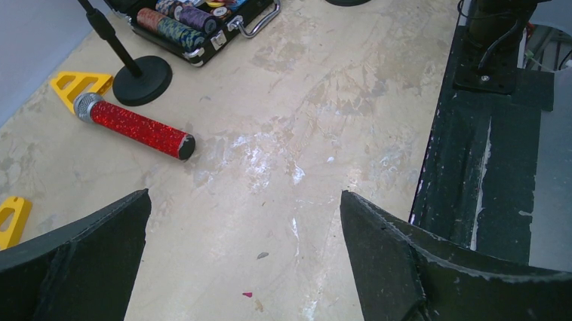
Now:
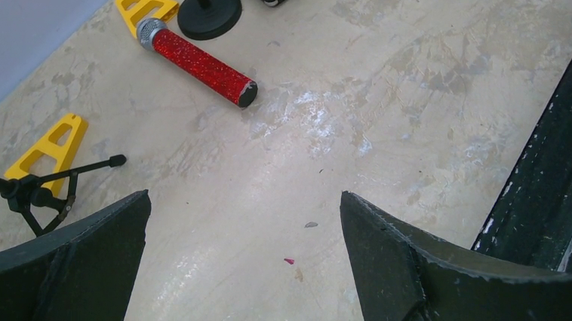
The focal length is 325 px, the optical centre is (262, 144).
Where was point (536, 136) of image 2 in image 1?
[432, 138]
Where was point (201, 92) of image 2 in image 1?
[144, 153]
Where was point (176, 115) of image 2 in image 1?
[122, 179]
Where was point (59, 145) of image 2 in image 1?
[2, 231]
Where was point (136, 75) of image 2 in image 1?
[77, 148]
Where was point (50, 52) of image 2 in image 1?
out of view
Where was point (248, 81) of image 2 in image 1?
[185, 134]
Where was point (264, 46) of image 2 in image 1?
[196, 102]
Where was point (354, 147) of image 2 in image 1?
[289, 176]
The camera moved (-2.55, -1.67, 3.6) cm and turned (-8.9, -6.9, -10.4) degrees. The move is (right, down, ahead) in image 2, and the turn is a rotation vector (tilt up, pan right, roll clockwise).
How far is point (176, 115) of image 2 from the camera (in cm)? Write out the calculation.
Match in image 1: (122, 179)
Lens distortion: small
Corrected for the turn = (122, 179) rotated by (8.9, 6.9, 10.4) degrees = (167, 107)
Shift in x = 167 - 176 = -9 px, too small to triangulate
Estimated depth ≈ 46.3 cm
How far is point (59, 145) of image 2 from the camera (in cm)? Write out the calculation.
Match in image 1: (2, 231)
Lens distortion: small
Corrected for the turn = (2, 231) rotated by (8.9, 6.9, 10.4) degrees = (59, 134)
Shift in y = 134 - 145 = -11 px
Pixels from centre = 134 - 144 = -10 px
Depth = (focal length × move down - pixels from centre × move ahead) / shift = (325 × (-1.67) - (-10) × 3.6) / (-11) = (-542.75 - (-36)) / (-11) = -506.75 / (-11) = 46.1 cm
